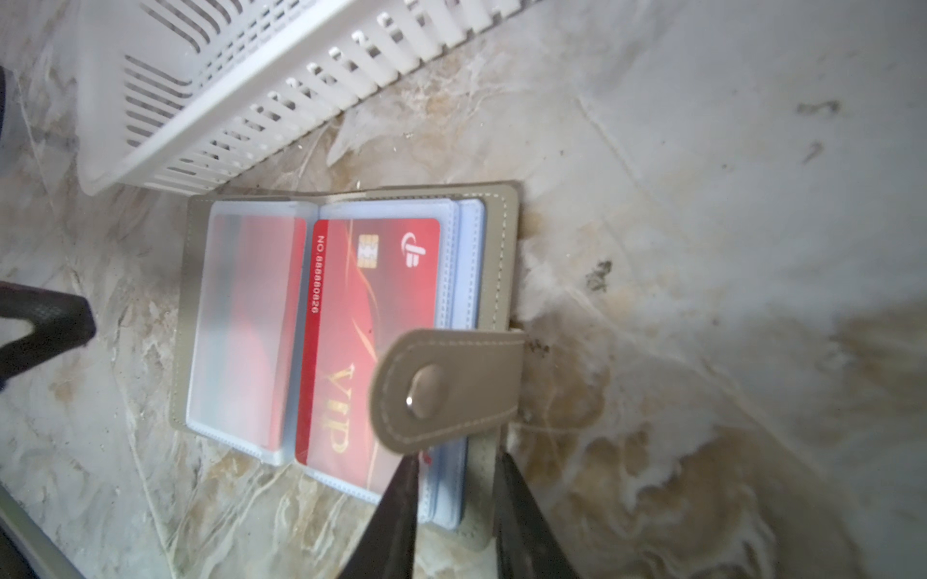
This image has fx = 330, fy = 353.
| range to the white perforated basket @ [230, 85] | 101 millimeters |
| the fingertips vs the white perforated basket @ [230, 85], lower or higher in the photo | lower |
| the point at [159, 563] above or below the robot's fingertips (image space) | below |
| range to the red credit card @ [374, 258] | 110 millimeters |
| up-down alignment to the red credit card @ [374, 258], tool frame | 47 millimeters up |
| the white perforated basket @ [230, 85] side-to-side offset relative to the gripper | 72 millimeters left |
